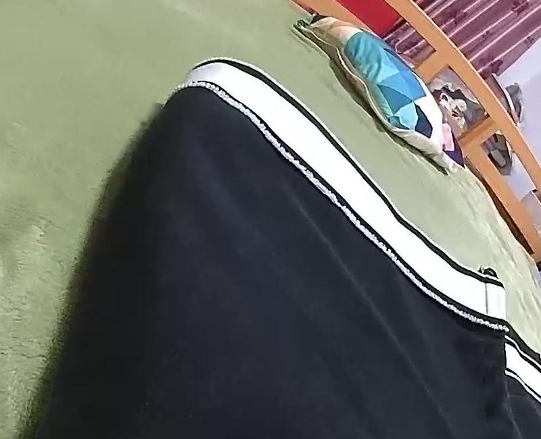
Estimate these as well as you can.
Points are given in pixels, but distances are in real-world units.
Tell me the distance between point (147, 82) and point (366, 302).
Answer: 186 mm
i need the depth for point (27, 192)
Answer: 132 mm
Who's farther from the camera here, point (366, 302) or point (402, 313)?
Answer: point (402, 313)
